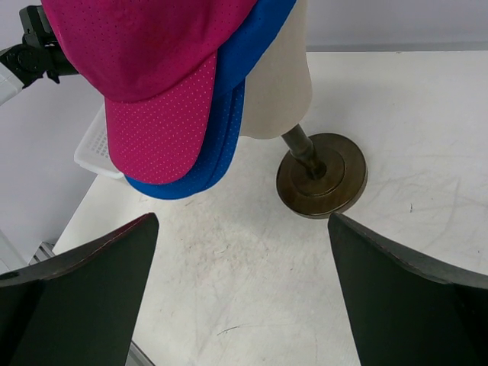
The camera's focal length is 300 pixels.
- Sorting the pink cap at (146, 52) and the pink brim by pixel row counted from the top, largest first, which ends up first in the list: the pink brim or the pink cap at (146, 52)? Format: JSON
- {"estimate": "the pink brim"}
- Which side of the pink brim do I put my fingers on to slide it farther from the gripper, right or left, in the camera view? Format: JSON
- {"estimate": "right"}
- If the left and right halves of the photo were swapped, would the pink cap at (146, 52) end up in the right half? Format: JSON
- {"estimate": "yes"}
